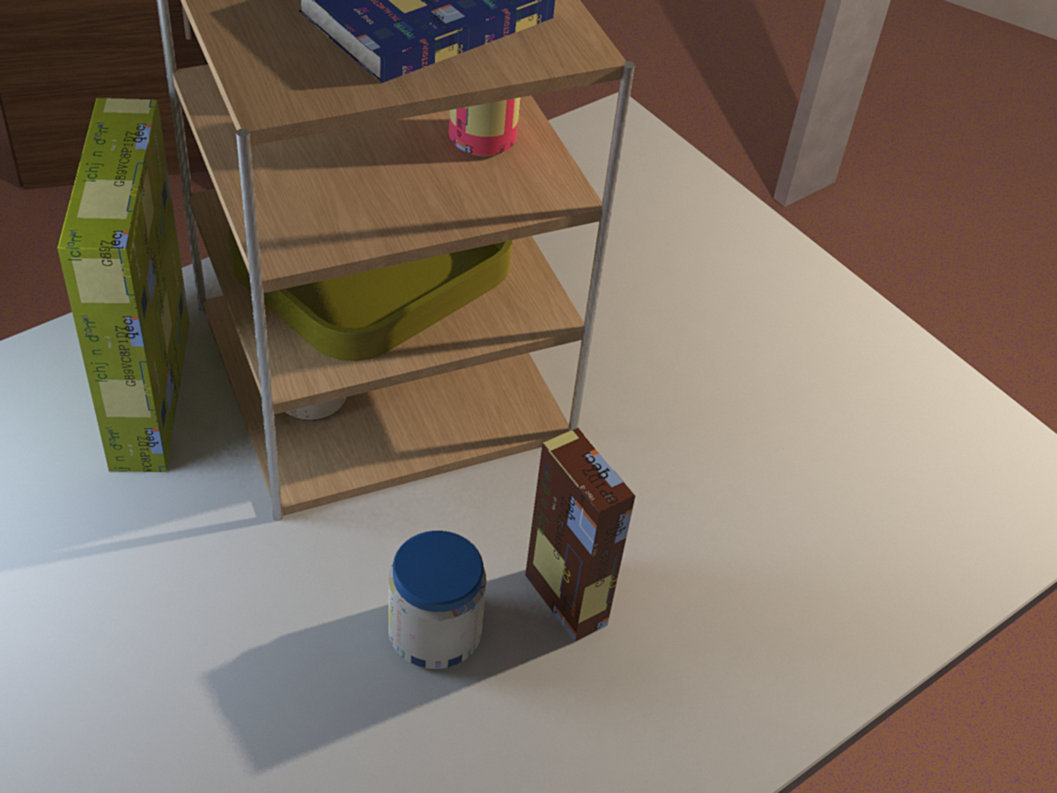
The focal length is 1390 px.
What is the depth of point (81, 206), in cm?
120.5
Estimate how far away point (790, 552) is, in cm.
138.6
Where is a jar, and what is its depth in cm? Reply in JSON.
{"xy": [436, 599], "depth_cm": 118.9}
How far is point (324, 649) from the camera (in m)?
1.27
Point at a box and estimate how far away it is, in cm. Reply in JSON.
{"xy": [578, 533], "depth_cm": 120.0}
